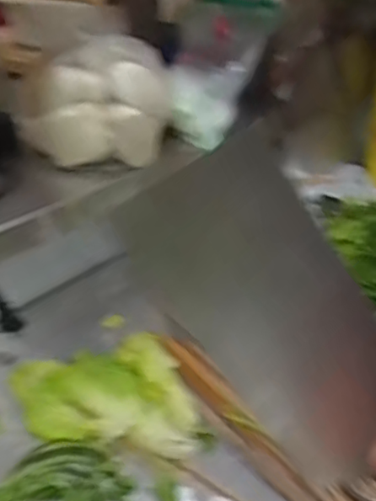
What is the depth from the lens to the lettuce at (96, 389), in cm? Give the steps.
Opposite edges: (14, 396), (191, 396)
Physical span parallel to the image plane ≈ 18.7 cm
Span in the image = 191 - 14 = 177 px
Focal length ≈ 590 px
Depth = focal length · physical span / span in the image = 590 · 18.7 / 177 = 62.3 cm
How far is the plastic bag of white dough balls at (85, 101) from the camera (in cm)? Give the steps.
Opposite edges: (18, 99), (170, 99)
Physical span parallel to the image plane ≈ 22.4 cm
Span in the image = 170 - 18 = 152 px
Depth = focal length · physical span / span in the image = 590 · 22.4 / 152 = 86.9 cm
